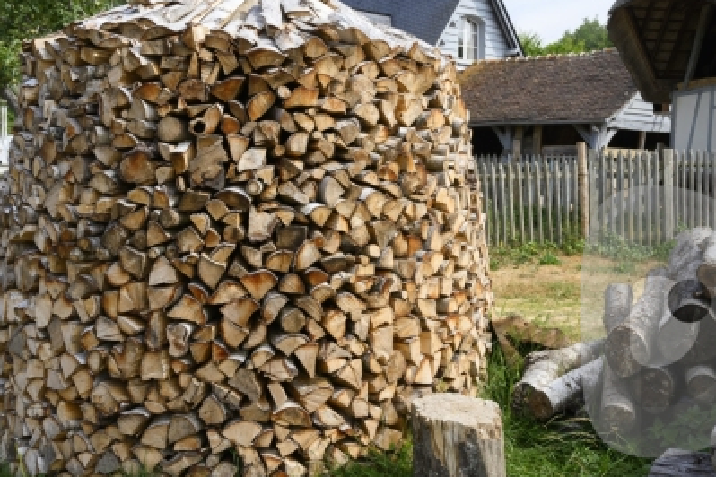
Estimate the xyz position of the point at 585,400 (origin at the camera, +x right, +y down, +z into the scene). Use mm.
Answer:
(1246, 888, 4665)

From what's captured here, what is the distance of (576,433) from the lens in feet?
14.8

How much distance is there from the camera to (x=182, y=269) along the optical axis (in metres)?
3.93

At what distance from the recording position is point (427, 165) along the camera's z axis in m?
4.45

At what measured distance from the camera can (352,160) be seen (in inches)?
162

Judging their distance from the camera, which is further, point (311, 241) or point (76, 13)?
point (76, 13)

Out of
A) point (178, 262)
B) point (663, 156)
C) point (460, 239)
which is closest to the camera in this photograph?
point (178, 262)

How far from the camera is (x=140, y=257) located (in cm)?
396

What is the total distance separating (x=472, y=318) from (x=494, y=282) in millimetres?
5561

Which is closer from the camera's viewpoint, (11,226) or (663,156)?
(11,226)

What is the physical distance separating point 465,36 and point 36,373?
71.8 ft

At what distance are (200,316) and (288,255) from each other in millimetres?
475

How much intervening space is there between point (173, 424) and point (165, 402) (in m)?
0.10

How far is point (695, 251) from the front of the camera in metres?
4.94

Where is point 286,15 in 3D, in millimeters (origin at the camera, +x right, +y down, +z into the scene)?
(-353, -1101, 4241)

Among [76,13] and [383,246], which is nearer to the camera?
[383,246]

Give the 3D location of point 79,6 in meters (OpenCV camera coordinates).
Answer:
(-5.06, -4.25, 15.96)

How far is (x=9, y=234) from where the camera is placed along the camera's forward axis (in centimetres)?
460

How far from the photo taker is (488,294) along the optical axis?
536 centimetres

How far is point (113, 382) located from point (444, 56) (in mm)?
2443

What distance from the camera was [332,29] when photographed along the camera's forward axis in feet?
13.3

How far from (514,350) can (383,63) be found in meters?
2.27

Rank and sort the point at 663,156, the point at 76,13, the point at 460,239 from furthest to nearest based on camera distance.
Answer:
the point at 76,13
the point at 663,156
the point at 460,239
